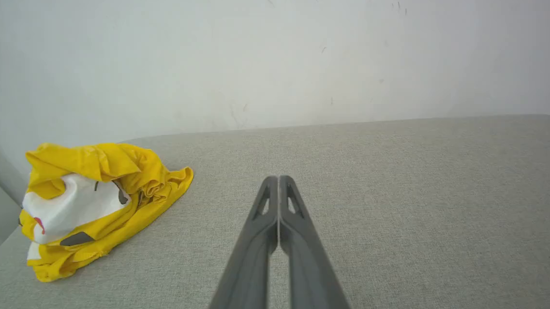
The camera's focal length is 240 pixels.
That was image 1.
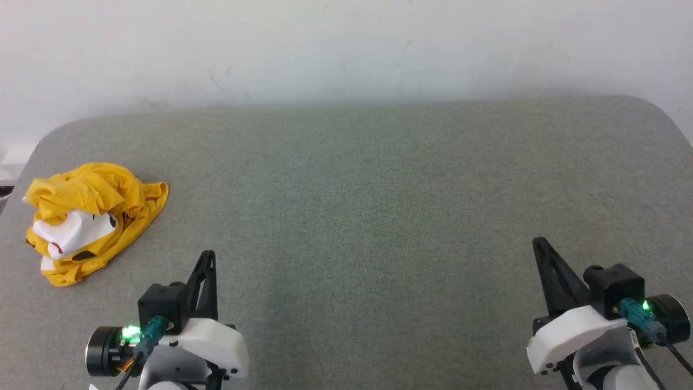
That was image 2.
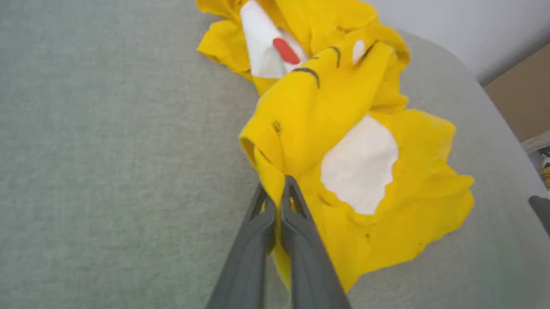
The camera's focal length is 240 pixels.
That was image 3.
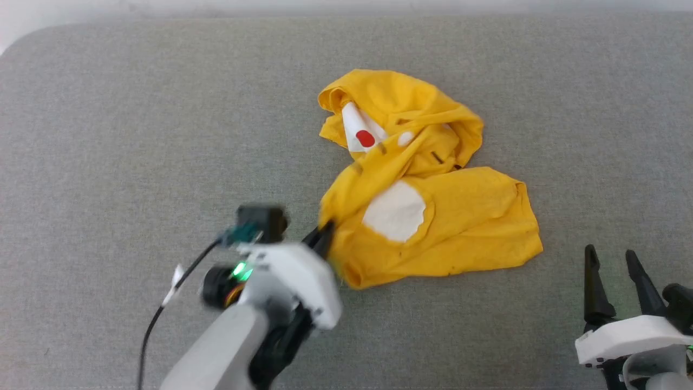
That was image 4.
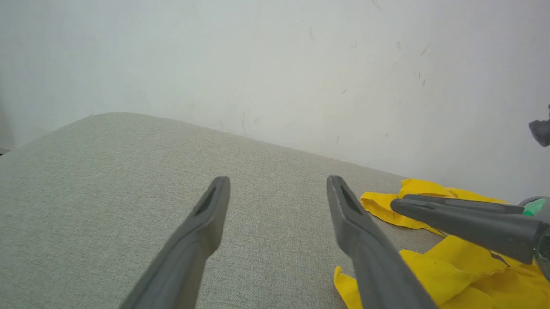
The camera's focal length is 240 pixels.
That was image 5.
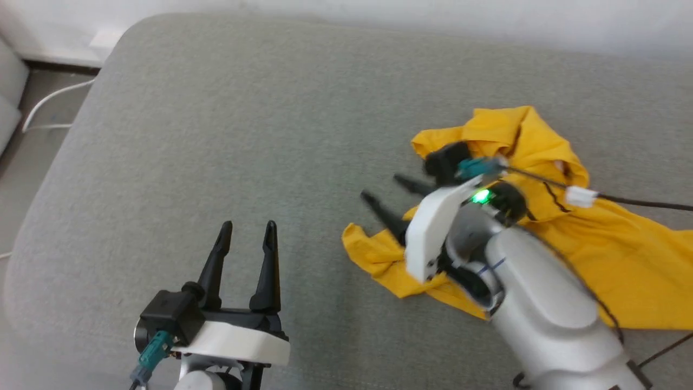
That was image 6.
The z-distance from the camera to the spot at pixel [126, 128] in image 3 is 15 centimeters.
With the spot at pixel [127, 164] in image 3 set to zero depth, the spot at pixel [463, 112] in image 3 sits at 24 centimeters.
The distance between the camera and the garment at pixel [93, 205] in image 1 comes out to 25 centimeters.
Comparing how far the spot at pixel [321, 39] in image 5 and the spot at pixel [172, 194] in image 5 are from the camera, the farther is the spot at pixel [321, 39] in image 5.
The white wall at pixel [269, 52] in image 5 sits 55 centimeters from the camera.
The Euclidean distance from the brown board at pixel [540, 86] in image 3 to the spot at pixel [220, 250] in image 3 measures 104 centimeters.
